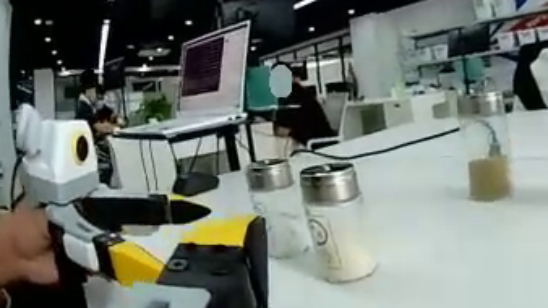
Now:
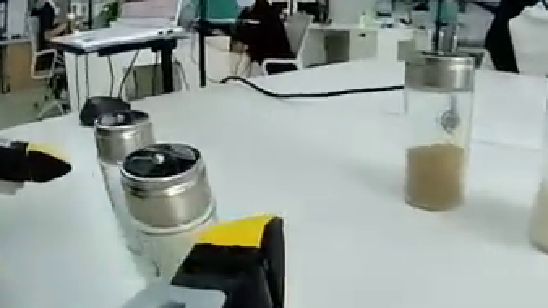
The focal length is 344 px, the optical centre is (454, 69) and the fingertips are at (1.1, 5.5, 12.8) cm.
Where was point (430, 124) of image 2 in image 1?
[481, 143]
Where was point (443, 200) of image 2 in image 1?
[498, 192]
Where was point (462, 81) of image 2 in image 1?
[497, 108]
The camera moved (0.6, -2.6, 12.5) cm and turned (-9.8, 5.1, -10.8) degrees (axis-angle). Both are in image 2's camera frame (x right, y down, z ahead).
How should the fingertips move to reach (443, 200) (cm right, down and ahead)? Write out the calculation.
In image 1: (498, 192)
Lens distortion: small
With the camera's turn undone = (498, 192) rotated by (9.8, -5.1, 10.8) degrees = (449, 132)
Parallax in y = 132 − 200 = -68 px
Pixels from centre = 132 − 69 = 63 px
Depth = (focal length × move down − pixels from centre × move ahead) ÷ parallax = (344 × (-2.6) − 63 × 12.5) ÷ (-68) = (-894.4 − 787.5) ÷ (-68) = -1681.9 ÷ (-68) = 24.7 cm
Right of the camera ≈ -0.8 cm
Down from the camera ≈ 9.9 cm
From the fingertips = (right, down, depth) − fingertips = (-0.8, 9.9, 24.7) − (1.1, 5.5, 12.8) = (-1.9, 4.4, 11.9) cm
Between the fingers? no
